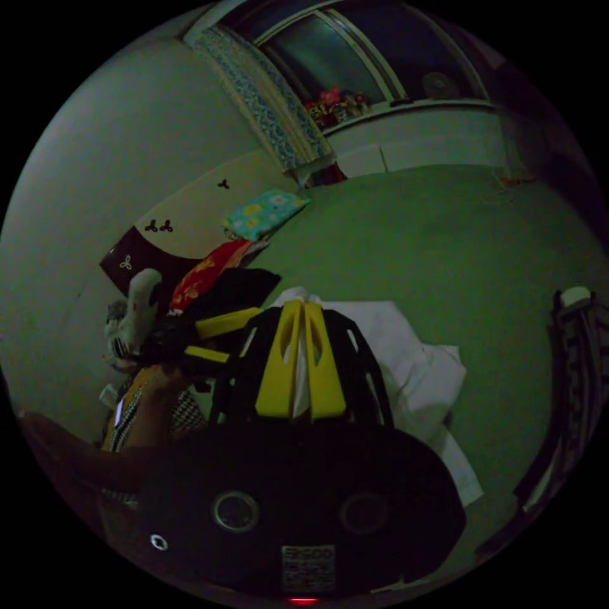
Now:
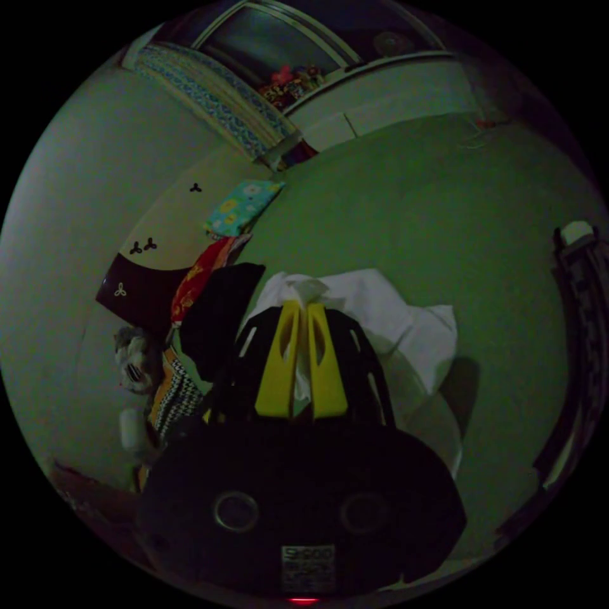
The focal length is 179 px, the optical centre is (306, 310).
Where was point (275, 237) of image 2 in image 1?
[293, 251]
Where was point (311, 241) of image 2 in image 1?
[331, 263]
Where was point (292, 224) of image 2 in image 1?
[313, 242]
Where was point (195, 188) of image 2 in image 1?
[223, 184]
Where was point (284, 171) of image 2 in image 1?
[311, 189]
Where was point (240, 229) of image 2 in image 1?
[259, 235]
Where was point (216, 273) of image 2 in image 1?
[227, 271]
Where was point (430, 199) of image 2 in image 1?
[450, 246]
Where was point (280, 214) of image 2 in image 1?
[301, 229]
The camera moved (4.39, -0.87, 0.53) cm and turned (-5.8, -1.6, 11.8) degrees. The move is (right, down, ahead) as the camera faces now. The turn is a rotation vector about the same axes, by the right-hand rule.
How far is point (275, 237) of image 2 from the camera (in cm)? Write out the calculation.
In image 1: (293, 251)
Lens distortion: small
Corrected for the turn = (293, 251) rotated by (5.8, 1.6, -11.8) degrees = (283, 234)
Disparity in x = 283 - 275 = 8 px, too small to triangulate
Depth: about 79.9 cm
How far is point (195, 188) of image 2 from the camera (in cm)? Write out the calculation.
In image 1: (223, 184)
Lens distortion: too large to triangulate
Depth: about 118.4 cm
